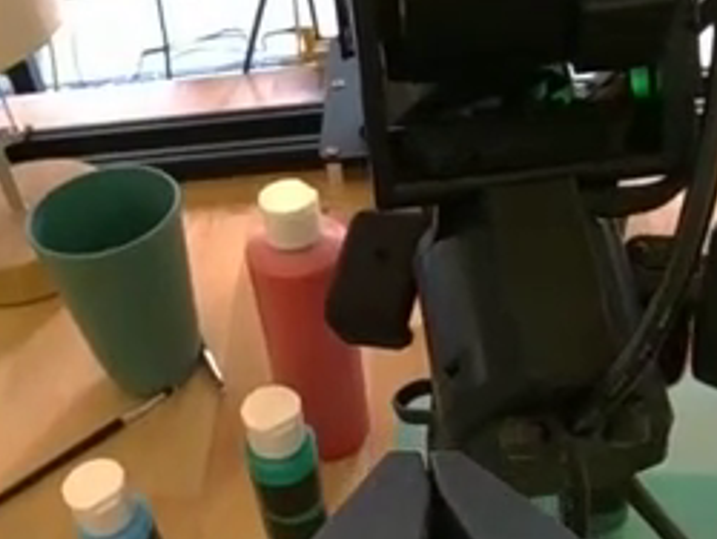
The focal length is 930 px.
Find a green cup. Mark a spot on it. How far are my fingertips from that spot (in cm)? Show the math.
Where the fingertips would meet: pixel (418, 493), depth ≈ 11.0 cm
Green cup: pixel (119, 262), depth ≈ 48.7 cm
Forward = object depth - fingertip depth = 48.7 - 11.0 = 37.7 cm
Right of the fingertips ≈ -12.2 cm
Down from the fingertips ≈ -5.5 cm
Distance = √(forward² + right² + down²) = √(37.7² + (-12.2)² + (-5.5)²) = 40.0 cm
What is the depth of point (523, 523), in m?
0.084
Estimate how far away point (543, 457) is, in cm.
22.2
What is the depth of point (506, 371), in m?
0.210
